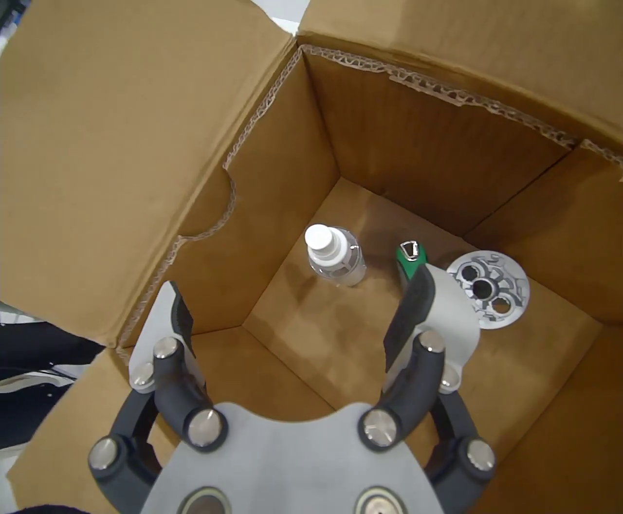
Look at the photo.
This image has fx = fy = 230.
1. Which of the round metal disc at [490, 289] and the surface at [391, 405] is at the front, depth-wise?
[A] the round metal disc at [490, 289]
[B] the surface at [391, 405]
[B]
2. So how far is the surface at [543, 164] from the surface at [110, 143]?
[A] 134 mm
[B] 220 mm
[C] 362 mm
[B]
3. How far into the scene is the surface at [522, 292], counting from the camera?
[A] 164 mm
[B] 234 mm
[A]
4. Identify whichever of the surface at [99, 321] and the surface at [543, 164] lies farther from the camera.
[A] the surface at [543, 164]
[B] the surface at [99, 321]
[B]
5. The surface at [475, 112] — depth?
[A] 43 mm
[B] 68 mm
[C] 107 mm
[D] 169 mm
[C]
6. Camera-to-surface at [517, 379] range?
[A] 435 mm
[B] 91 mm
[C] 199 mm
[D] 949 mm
[C]
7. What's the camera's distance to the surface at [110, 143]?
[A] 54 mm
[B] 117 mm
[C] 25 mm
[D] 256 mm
[B]
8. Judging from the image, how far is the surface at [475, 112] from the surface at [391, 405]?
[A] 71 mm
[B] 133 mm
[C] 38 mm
[B]
